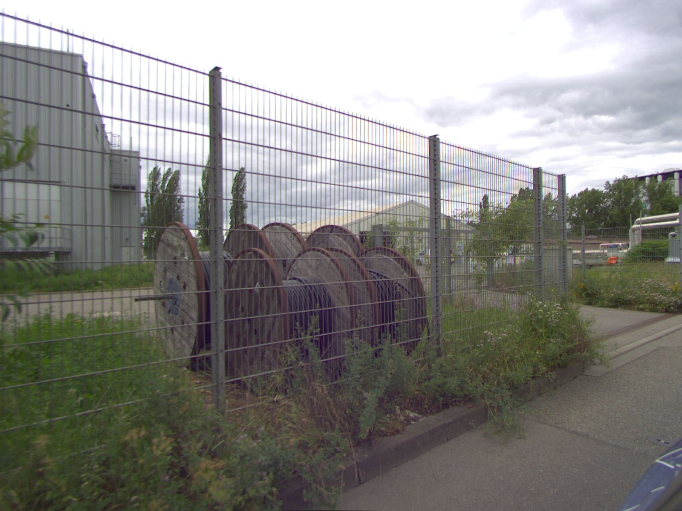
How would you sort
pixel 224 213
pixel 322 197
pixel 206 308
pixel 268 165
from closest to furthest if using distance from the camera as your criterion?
1. pixel 224 213
2. pixel 268 165
3. pixel 322 197
4. pixel 206 308

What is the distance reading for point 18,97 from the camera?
6.82 ft

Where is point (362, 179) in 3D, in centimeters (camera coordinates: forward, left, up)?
(372, -19, 65)

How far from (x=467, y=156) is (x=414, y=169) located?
103 cm

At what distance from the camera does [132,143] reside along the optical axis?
2.47 metres

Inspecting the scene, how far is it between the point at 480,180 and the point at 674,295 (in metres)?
9.09

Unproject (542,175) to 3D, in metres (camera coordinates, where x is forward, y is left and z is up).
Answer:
(6.19, -2.91, 1.12)

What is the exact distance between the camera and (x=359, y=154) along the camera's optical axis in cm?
360

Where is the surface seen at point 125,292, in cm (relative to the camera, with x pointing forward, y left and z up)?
(239, 123, -20)

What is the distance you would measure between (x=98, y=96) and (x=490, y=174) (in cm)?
427

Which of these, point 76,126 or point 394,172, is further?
point 394,172

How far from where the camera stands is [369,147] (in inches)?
143

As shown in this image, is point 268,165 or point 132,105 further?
point 268,165

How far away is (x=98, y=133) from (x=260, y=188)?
1.08 metres

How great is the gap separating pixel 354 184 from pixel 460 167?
66.8 inches

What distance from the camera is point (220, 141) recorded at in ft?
9.18

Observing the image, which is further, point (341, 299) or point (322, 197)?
point (341, 299)

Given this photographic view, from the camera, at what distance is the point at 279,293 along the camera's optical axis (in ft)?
11.3

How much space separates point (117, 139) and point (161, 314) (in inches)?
152

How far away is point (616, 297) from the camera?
1161 cm

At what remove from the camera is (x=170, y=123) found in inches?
102

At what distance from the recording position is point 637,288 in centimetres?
1147

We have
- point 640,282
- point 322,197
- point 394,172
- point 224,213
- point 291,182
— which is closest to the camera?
point 224,213
